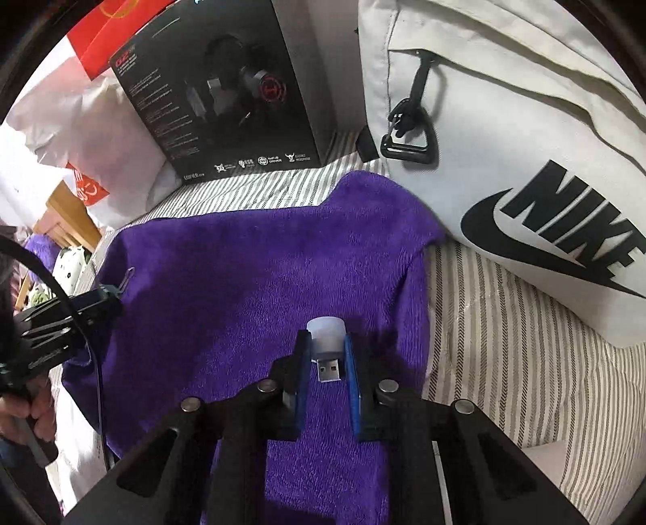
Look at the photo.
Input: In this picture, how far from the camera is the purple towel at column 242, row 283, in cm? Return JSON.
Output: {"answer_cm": 18.2}
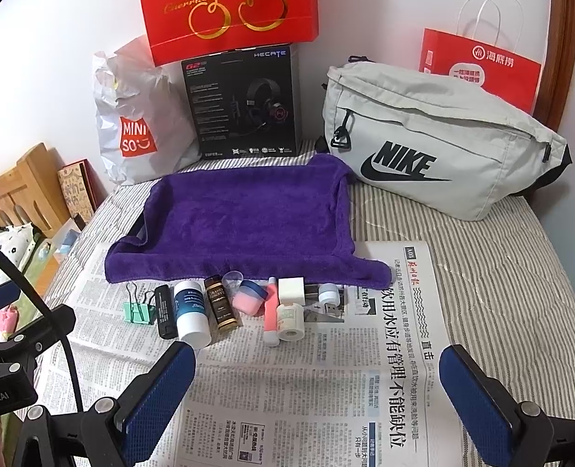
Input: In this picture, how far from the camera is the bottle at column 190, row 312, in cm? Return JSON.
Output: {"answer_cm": 28.9}
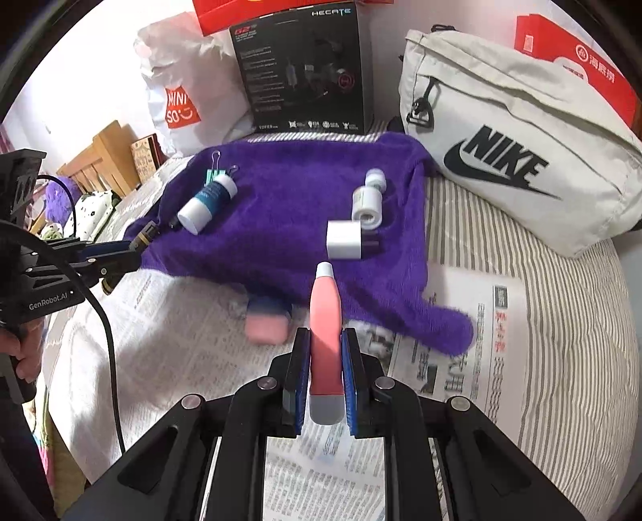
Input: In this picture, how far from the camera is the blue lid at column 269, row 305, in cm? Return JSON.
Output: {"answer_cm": 18.4}
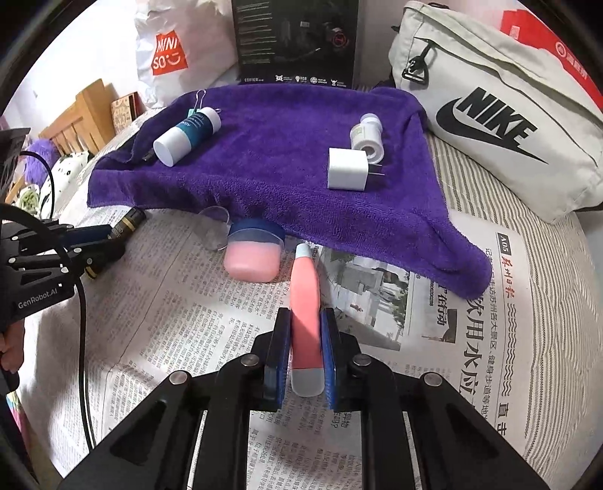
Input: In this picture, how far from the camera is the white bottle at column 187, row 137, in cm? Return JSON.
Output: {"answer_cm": 18.9}
